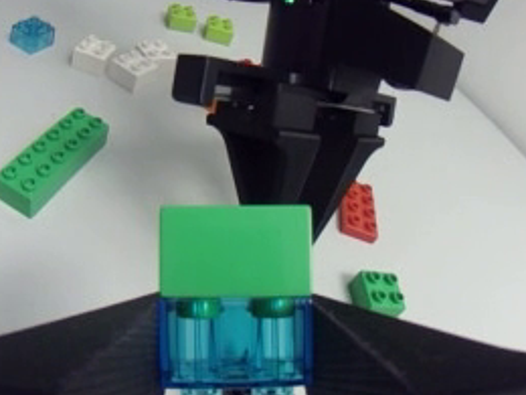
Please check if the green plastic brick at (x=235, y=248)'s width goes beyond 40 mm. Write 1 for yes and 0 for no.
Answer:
0
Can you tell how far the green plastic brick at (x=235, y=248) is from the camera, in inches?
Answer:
4 in
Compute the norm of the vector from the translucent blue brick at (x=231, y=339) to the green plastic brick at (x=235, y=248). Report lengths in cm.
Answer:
2 cm
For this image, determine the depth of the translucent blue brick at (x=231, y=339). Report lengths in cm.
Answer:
9 cm
